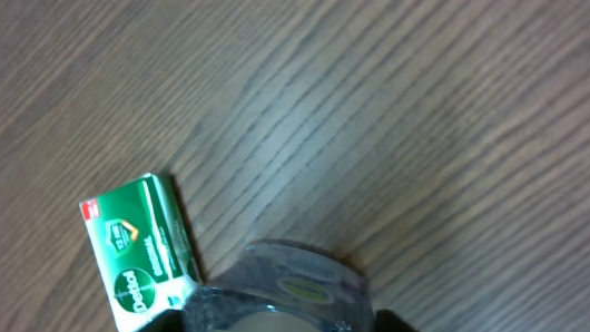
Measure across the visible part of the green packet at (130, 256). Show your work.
Real span ≈ 5.6 cm
Endpoints: (99, 266), (187, 239)
Span in pixels = √((187 - 99)² + (266 - 239)²) = 92 px
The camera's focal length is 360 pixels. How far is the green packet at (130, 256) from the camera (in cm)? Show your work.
Depth = focal length × real span / span in pixels = 360 × 5.6 / 92 = 21.9 cm
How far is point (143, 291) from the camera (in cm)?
21.3
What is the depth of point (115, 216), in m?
0.21
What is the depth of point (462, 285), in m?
0.21
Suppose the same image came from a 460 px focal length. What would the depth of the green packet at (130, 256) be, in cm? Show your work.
Depth = focal length × real span / span in pixels = 460 × 5.6 / 92 = 28.0 cm
